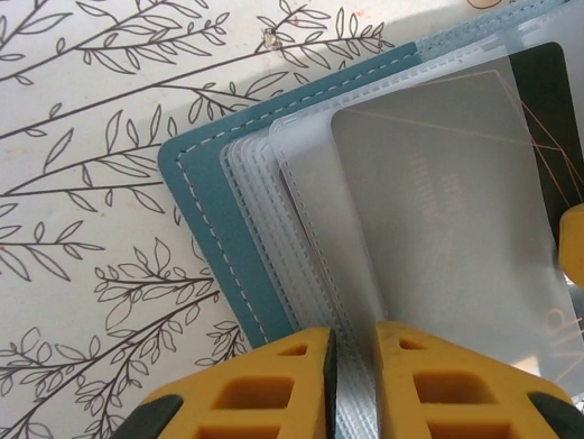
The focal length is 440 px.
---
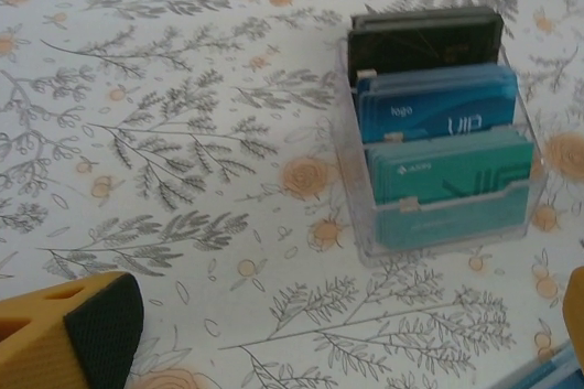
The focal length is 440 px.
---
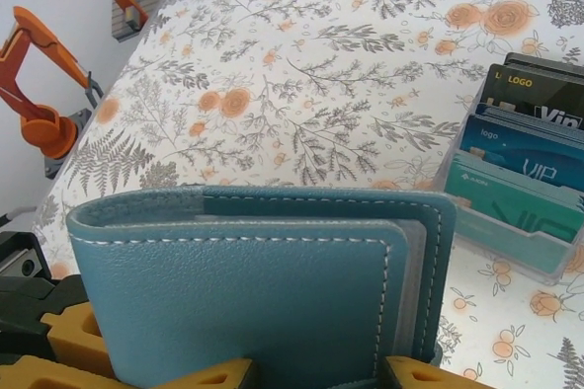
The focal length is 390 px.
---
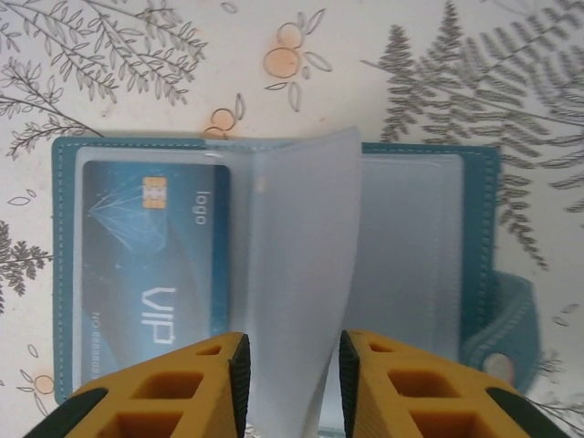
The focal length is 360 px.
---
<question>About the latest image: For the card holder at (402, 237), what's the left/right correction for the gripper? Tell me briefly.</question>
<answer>About 4 centimetres to the right, I think.</answer>
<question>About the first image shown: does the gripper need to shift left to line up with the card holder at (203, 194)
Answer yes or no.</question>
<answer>Yes</answer>
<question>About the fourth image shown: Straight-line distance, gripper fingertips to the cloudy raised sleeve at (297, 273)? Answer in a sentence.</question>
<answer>That's about 3 centimetres.</answer>
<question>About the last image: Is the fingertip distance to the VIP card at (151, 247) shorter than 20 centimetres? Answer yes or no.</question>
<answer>Yes</answer>
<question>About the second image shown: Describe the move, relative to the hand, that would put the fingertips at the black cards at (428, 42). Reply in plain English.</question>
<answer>Looks like 4 centimetres to the right, 1 centimetre up and 18 centimetres forward.</answer>
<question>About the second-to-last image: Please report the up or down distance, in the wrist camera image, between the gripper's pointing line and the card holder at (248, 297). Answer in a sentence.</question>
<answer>Moving 3 centimetres up aligns it.</answer>
